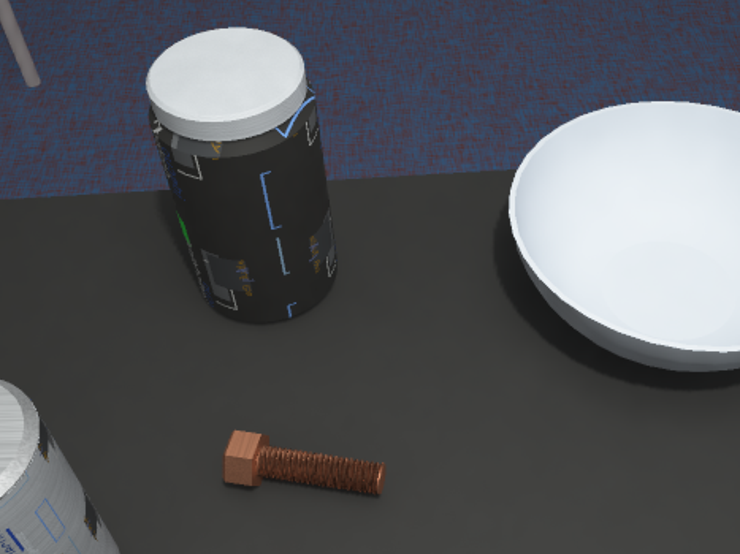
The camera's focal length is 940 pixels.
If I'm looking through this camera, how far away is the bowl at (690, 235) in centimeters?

55.3

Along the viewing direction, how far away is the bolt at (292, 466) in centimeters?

45.1

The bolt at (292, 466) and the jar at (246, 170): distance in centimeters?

14.3

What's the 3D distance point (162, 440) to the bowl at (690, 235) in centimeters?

32.5

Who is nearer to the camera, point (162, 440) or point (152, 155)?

point (162, 440)

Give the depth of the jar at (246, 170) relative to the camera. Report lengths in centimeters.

44.8

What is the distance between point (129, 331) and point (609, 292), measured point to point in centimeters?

27.3

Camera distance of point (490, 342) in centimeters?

51.5

